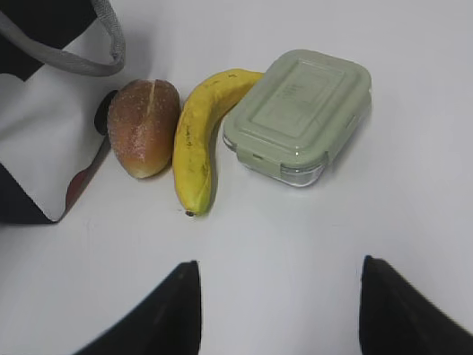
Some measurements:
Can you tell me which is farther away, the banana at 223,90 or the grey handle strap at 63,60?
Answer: the banana
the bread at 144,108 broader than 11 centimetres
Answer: nope
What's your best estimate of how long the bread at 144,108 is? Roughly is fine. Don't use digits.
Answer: ten centimetres
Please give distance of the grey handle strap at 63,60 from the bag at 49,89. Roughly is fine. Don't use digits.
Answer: three centimetres
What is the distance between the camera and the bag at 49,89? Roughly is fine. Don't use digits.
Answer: thirty-nine centimetres
